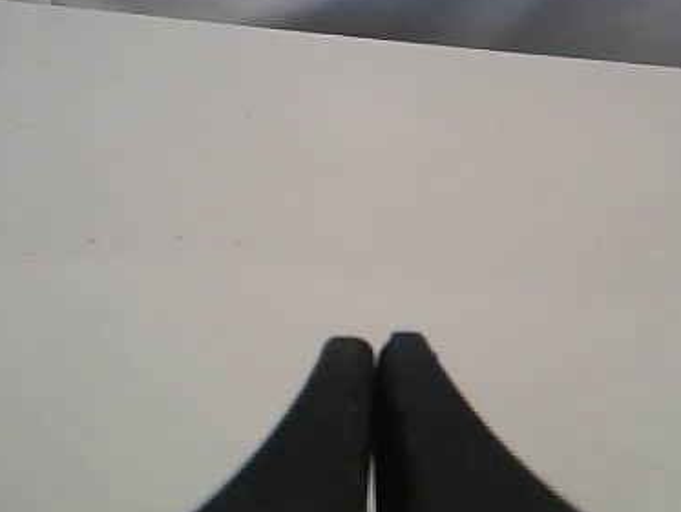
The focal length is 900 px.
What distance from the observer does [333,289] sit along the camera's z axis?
1.428ft

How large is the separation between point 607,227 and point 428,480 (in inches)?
17.07

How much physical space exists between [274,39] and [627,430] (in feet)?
1.378

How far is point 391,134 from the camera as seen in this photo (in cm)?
56.4

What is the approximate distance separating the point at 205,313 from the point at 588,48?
24.07 inches

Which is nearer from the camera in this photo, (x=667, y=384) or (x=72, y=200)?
(x=667, y=384)

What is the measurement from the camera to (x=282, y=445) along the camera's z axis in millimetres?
88

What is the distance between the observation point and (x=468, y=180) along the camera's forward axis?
1.719ft

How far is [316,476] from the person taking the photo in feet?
0.268

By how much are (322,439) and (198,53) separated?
59.0 cm

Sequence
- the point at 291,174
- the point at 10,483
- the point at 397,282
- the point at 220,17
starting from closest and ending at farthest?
the point at 10,483 → the point at 397,282 → the point at 291,174 → the point at 220,17

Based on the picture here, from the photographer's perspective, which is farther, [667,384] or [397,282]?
[397,282]

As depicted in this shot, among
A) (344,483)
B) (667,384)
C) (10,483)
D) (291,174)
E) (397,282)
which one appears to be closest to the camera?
(344,483)

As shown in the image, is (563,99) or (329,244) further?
(563,99)

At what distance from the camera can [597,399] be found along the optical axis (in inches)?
15.14

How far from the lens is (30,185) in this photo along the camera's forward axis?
49.4 centimetres

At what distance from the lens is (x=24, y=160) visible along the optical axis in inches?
20.25

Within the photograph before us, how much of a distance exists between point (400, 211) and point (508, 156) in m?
0.096

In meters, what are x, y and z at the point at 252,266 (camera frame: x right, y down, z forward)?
(-0.043, 0.005, 0.446)

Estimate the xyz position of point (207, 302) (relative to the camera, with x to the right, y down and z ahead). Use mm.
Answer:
(-62, 21, 423)

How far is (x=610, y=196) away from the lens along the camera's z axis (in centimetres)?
51.7

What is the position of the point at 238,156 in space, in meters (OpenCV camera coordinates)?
(-0.061, -0.059, 0.531)

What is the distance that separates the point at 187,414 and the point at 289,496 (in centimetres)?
29.7
